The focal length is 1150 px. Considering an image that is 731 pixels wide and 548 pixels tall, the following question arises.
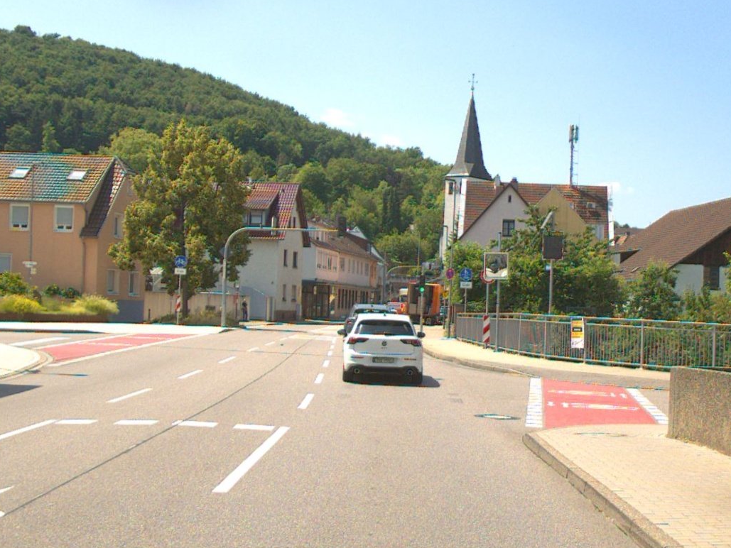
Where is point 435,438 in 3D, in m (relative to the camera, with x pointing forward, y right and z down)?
(14.51, 0.90, 1.99)

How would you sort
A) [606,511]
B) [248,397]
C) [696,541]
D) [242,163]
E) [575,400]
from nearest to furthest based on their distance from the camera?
[696,541] < [606,511] < [248,397] < [575,400] < [242,163]

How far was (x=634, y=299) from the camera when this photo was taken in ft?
207

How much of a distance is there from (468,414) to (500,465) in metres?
6.70

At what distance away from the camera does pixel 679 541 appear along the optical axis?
7204 mm

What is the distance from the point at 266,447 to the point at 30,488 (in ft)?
11.8

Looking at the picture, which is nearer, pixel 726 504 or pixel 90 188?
pixel 726 504

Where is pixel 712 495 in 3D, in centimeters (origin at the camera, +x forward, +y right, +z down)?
(907, 281, 171)

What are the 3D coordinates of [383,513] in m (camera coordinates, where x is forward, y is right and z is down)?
(8.89, 0.14, 1.78)

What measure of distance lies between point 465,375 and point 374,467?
1689 cm

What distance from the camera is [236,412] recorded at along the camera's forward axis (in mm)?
16832

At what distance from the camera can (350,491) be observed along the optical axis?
9.83 m

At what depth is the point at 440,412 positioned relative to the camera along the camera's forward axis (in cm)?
1873

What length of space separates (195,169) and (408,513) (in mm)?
57106

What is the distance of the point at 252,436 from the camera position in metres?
13.9

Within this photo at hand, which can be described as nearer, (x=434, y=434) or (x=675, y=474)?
(x=675, y=474)

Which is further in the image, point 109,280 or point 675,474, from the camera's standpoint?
point 109,280

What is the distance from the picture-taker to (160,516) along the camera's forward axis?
840 cm

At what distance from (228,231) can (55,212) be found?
427 inches

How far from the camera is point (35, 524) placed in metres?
8.11

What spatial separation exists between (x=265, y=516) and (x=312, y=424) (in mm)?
7210

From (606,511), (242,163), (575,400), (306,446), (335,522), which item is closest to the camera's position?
(335,522)

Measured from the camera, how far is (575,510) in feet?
29.8
